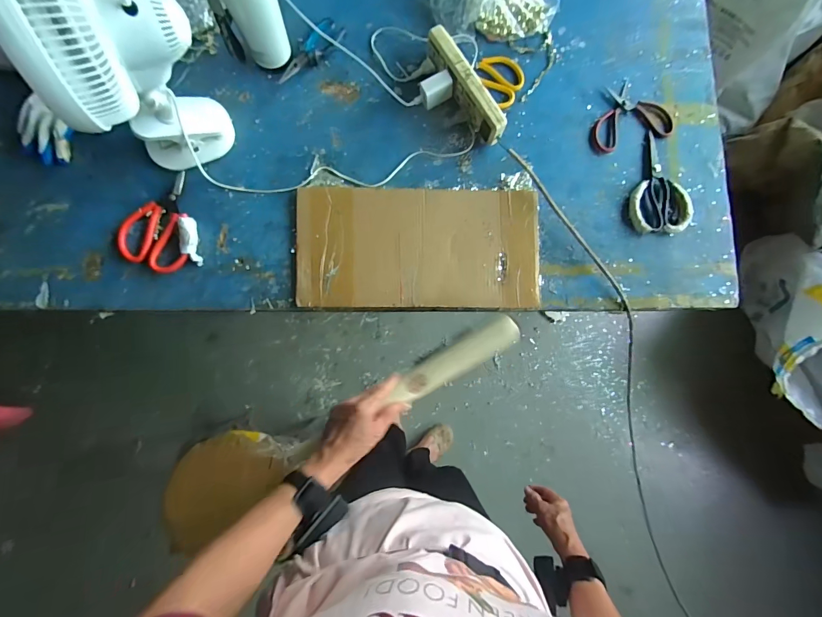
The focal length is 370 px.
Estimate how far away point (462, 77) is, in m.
0.639
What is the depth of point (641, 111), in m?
0.691
